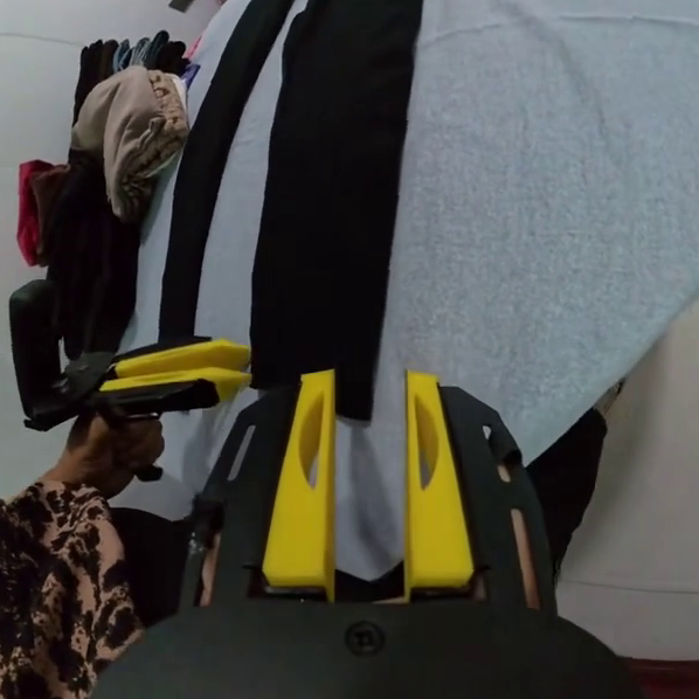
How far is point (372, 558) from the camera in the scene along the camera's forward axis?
0.315 meters

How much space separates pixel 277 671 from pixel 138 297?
3.231ft

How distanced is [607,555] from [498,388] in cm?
141.8

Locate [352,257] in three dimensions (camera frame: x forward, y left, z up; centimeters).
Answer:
(33.7, -0.2, 9.6)

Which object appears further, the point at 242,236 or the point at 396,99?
the point at 242,236

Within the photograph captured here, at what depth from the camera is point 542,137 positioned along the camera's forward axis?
0.722ft

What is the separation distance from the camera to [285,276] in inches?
15.68

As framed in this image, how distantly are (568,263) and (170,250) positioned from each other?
2.312 feet

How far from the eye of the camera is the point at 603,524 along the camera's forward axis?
0.942 m

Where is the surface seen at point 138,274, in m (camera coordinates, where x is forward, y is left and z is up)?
(0.822, 0.604, 0.230)

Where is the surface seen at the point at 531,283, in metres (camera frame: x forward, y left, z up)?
(0.233, -0.143, 0.056)

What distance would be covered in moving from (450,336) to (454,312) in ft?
0.067

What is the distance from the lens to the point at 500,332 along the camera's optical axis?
247mm

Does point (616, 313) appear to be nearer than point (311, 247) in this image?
Yes

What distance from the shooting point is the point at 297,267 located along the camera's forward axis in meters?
0.386

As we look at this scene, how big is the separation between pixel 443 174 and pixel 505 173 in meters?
0.058

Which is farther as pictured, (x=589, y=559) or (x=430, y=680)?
(x=589, y=559)

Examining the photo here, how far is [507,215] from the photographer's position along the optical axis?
0.243 m

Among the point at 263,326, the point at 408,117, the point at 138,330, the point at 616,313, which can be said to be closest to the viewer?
the point at 616,313

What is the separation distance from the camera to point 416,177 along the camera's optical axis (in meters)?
0.294

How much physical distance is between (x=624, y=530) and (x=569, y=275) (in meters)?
1.403

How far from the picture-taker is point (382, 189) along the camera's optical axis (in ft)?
1.034

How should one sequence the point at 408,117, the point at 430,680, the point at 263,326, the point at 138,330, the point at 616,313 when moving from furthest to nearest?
the point at 138,330, the point at 263,326, the point at 408,117, the point at 616,313, the point at 430,680
